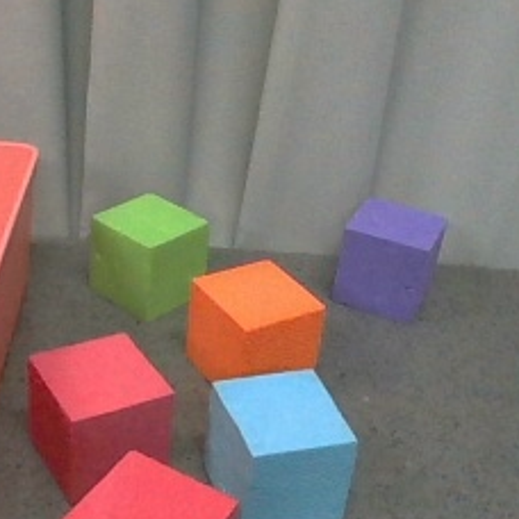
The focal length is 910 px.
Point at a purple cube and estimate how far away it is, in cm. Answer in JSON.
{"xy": [390, 240], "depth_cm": 63.1}
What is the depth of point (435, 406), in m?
0.578
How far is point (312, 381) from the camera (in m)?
0.493
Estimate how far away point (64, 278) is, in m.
0.687
